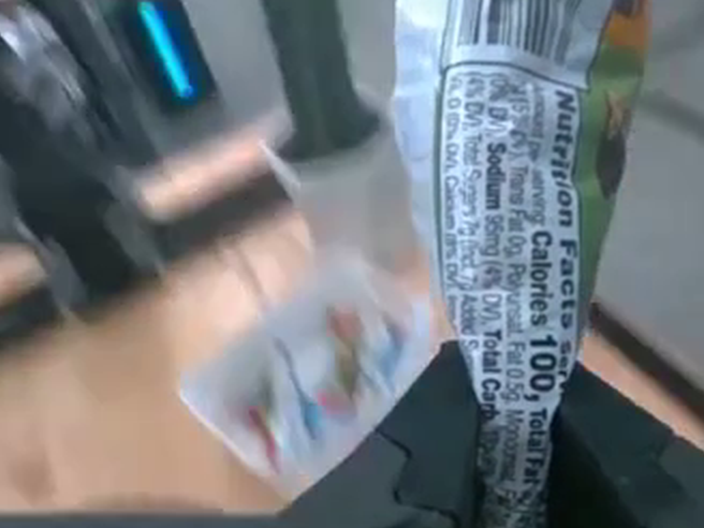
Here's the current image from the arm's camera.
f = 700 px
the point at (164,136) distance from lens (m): 2.8
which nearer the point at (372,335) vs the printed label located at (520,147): printed label located at (520,147)
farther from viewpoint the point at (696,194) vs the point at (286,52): point at (696,194)
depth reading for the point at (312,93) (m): 0.6
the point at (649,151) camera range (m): 2.1
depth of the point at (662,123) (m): 2.2
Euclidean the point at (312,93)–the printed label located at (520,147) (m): 0.6
